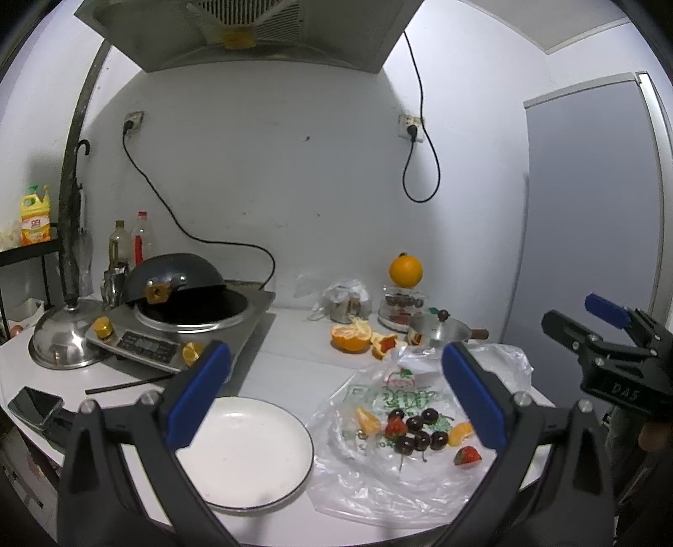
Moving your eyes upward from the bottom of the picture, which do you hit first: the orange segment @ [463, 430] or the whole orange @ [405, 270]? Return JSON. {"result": "the orange segment"}
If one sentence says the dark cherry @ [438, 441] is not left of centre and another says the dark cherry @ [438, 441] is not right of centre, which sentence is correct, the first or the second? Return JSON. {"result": "the first"}
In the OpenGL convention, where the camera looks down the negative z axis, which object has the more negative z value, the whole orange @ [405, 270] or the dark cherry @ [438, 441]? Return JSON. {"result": "the whole orange"}
